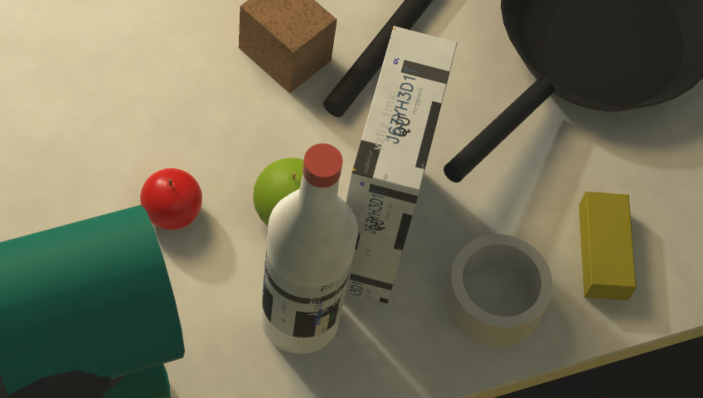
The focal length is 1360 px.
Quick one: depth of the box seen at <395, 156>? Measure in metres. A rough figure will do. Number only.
1.1
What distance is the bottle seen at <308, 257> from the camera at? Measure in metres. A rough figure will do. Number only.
1.1
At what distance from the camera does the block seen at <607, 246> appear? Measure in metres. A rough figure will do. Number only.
1.3
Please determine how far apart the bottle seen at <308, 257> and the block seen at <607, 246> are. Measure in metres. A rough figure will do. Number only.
0.4
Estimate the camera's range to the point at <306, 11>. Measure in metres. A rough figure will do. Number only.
1.4
